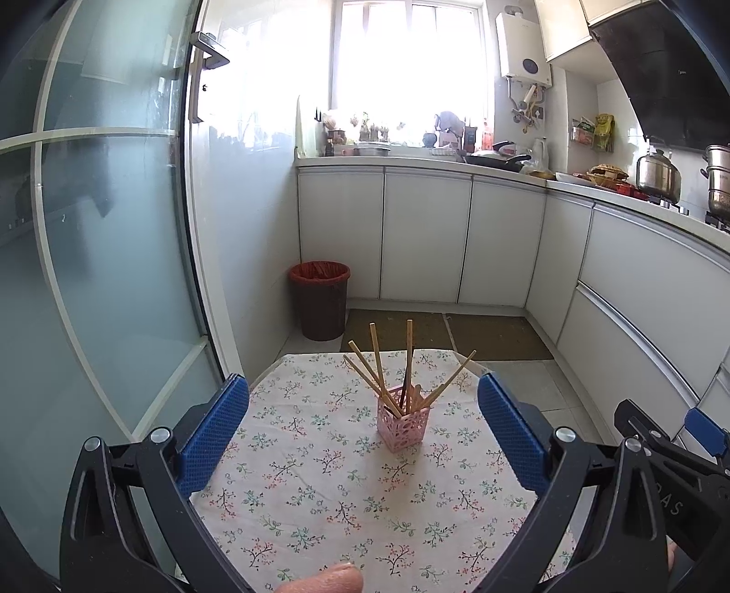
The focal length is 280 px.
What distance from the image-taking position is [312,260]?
1373mm

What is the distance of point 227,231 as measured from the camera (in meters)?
0.69

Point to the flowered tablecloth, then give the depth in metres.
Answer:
(319, 501), 0.365 metres

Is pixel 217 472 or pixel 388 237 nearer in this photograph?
pixel 217 472

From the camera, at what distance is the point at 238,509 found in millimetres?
327

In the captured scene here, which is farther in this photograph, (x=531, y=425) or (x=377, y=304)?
(x=377, y=304)

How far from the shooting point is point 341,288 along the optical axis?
1166mm

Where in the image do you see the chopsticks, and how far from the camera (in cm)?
(410, 365), 46.6 cm

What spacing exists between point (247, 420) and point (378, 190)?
1048 mm

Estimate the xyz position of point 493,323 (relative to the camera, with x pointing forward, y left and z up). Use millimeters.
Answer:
(1373, -679, -129)

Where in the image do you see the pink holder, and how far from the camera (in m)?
(403, 425), 0.439 m

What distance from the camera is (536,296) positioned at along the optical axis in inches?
49.29

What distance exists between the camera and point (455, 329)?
1333 millimetres

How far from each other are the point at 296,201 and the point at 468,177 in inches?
31.33

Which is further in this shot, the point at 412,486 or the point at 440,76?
the point at 440,76

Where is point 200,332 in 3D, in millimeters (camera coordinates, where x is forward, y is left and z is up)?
(458, 305, -63)

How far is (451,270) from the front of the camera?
4.372 ft

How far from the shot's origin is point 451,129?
1.33m

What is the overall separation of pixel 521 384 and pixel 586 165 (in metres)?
1.36

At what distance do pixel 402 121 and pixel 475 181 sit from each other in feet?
2.61
